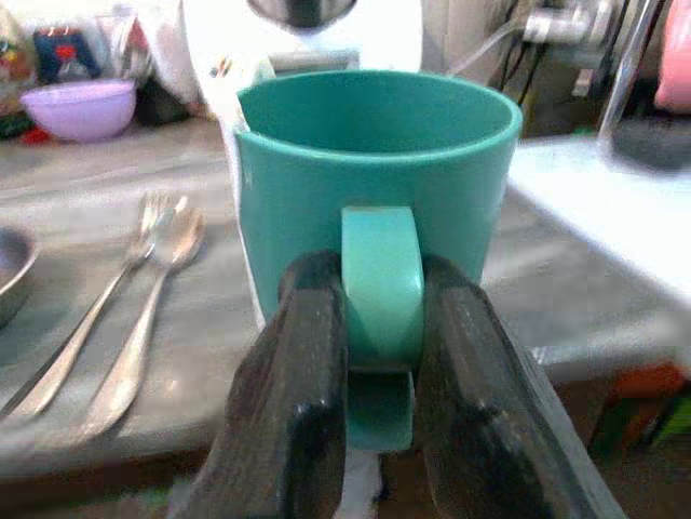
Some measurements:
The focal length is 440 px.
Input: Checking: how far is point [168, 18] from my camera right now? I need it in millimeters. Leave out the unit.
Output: 683
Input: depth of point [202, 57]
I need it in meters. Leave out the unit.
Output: 0.558
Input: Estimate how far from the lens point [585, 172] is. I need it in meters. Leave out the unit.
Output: 0.447
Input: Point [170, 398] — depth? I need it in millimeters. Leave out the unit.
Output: 207
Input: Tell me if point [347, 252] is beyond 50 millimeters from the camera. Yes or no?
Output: Yes.
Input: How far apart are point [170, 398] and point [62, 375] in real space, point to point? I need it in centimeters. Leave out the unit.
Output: 6.2
